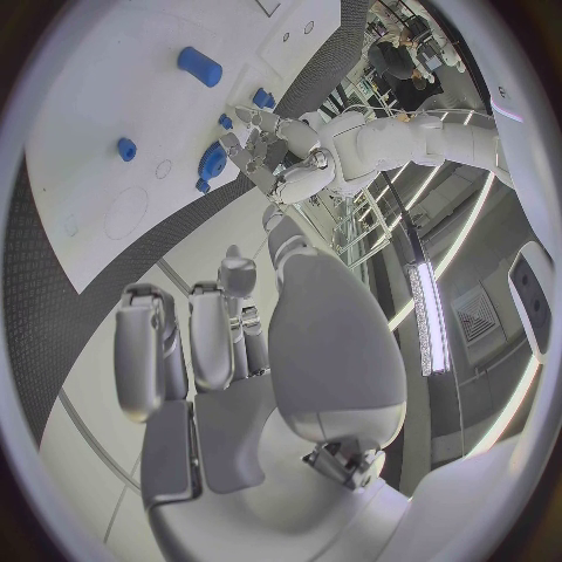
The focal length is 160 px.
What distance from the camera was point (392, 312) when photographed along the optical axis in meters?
2.042

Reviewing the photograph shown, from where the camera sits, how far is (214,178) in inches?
11.78

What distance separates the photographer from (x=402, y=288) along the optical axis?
2042 mm

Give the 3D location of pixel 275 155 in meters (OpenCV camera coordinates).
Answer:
(0.001, -0.399, 0.549)

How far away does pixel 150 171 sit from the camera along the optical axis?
5.25 inches

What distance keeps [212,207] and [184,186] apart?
0.206 metres

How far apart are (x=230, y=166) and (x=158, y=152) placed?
217 mm

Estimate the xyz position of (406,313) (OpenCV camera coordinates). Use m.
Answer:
(1.302, 0.252, 1.241)

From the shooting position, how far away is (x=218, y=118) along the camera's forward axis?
0.172 meters

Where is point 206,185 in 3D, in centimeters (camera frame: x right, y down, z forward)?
(-12.5, -14.0, 25.3)

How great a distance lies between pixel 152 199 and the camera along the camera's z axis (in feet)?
0.554

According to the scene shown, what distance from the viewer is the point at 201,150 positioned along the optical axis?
0.195 metres

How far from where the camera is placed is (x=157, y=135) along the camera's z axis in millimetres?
108

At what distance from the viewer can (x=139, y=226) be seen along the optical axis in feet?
0.577
